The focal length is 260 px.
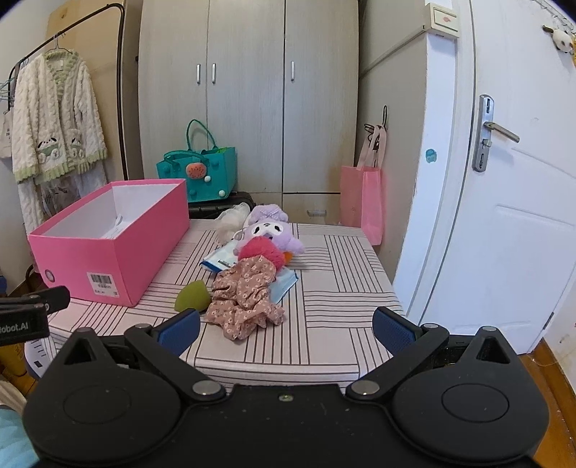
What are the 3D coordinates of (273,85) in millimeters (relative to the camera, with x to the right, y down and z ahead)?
(-52, -748, 1052)

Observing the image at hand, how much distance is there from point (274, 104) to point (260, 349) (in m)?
1.119

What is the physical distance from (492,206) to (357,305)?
619 millimetres

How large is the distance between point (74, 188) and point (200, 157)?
0.964 meters

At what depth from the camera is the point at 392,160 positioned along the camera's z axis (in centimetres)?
79.7

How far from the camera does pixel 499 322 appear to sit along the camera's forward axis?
2.697ft

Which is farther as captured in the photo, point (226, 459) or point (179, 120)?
point (179, 120)

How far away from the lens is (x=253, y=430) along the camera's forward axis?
0.046 metres

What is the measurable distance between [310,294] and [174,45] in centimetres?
127.0

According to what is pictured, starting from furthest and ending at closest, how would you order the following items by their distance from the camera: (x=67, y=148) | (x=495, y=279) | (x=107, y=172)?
(x=107, y=172)
(x=67, y=148)
(x=495, y=279)

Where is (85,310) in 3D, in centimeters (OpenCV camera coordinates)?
(-30.0, 9.0, 31.7)

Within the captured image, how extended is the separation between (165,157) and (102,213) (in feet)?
1.521

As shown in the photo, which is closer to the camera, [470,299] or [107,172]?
[470,299]

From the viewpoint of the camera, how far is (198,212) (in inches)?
42.69

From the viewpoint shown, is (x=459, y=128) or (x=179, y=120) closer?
(x=459, y=128)

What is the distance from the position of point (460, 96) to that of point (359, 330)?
650mm

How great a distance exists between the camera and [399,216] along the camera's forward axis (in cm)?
75.7

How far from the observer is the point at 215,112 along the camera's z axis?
3.584 feet

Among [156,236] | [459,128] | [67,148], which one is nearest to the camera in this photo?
[156,236]

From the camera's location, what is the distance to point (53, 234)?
34.6 cm

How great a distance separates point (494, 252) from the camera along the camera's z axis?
69.0cm

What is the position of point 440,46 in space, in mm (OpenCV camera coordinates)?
(400, -523, 451)

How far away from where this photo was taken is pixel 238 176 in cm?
124.8
